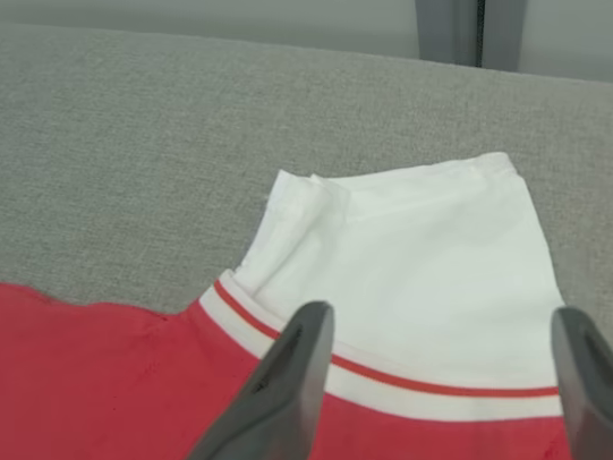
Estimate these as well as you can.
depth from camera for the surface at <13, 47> Around 15.1 inches
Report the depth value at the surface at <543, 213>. Around 8.9 inches
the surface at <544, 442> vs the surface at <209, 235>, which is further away The surface at <209, 235>
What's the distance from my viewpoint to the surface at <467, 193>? Around 9.3 inches
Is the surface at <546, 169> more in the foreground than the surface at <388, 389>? No
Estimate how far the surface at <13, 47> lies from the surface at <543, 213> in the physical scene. Around 12.8 inches
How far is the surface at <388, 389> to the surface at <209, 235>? Around 4.2 inches
